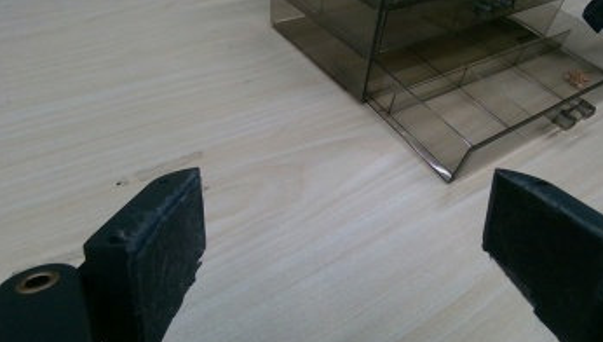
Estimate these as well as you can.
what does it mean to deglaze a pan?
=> loosening the browned bits with liquid
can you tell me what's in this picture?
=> two dark gripper fingers reach over a pale wood-grain surface, with a smoky see-through drawer unit near the top right that has a drawer pulled open.
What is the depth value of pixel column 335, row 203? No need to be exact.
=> 215 millimeters
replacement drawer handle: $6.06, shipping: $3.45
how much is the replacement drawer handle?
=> the replacement drawer handle is $6.06.
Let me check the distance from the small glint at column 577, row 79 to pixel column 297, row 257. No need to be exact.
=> 294 millimeters
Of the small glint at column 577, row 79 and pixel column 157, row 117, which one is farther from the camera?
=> The small glint at column 577, row 79
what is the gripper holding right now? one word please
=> nothing
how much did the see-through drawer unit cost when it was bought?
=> the photo doesn't show what it cost, so i can't tell.
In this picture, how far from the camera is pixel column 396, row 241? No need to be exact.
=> 201 millimeters
